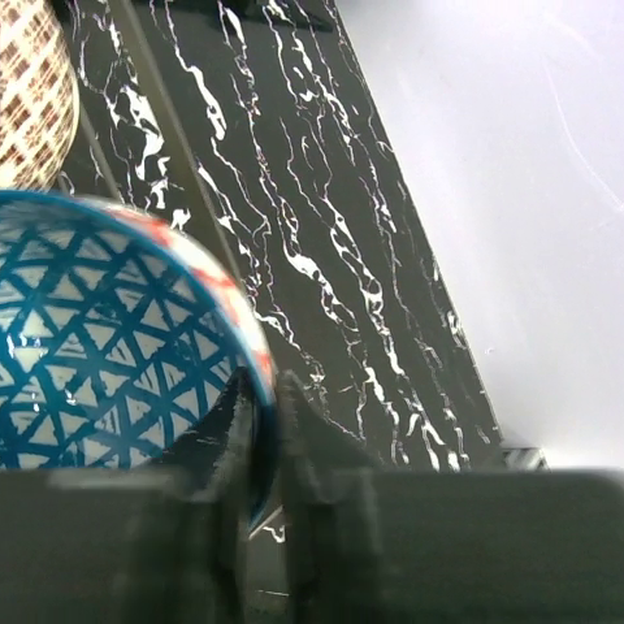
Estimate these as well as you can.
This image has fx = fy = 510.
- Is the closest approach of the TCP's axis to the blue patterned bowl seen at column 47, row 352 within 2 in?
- No.
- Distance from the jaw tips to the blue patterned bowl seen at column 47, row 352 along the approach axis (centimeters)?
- Approx. 1.9 cm.
